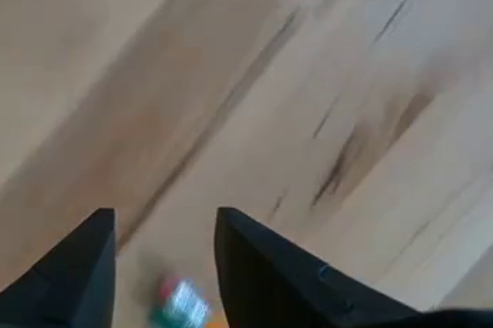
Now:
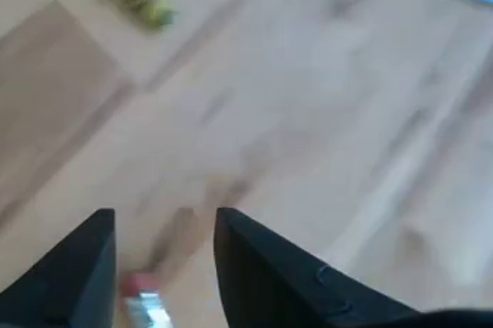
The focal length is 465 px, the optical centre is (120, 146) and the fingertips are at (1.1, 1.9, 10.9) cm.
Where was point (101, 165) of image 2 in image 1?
[275, 96]
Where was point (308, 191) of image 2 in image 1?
out of view
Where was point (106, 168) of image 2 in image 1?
[281, 97]
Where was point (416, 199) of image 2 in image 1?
out of view
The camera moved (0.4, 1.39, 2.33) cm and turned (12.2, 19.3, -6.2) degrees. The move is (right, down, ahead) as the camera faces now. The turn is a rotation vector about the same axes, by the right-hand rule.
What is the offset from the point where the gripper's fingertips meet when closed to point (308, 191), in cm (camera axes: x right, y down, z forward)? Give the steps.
Same point in image 1: out of view, so can't triangulate
Depth ≈ 16.1 cm
Right of the camera = (x - centre x) * depth / focal length = (308 - 120) * 16.1 / 465 = 6.5 cm
Down from the camera = (y - centre y) * depth / focal length = (191 - 146) * 16.1 / 465 = 1.6 cm
Offset = (right, down, depth) - fingertips = (6.5, 1.6, 16.1) - (1.1, 1.9, 10.9) = (5.4, -0.3, 5.2) cm
Is that point where the fingertips would close? no
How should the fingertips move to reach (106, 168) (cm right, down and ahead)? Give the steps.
Same point in image 1: (281, 97)
Lens distortion: small
Without the rotation = (281, 97) rotated by (-12.2, -19.3, 6.2) degrees = (117, 206)
Shift in y = 206 - 168 = 38 px
Pixels from centre = 206 - 146 = 60 px
Depth = (focal length * move down - pixels from centre * move ahead) / shift = (465 * 1.39 - 60 * 2.33) / 38 = (646.35 - 139.8) / 38 = 506.55 / 38 = 13.3 cm
Right of the camera = (x - centre x) * depth / focal length = (106 - 120) * 13.3 / 465 = -0.4 cm
Down from the camera = (y - centre y) * depth / focal length = (168 - 146) * 13.3 / 465 = 0.6 cm
Offset = (right, down, depth) - fingertips = (-0.4, 0.6, 13.3) - (1.1, 1.9, 10.9) = (-1.5, -1.3, 2.4) cm
Is that point where the fingertips would close? no
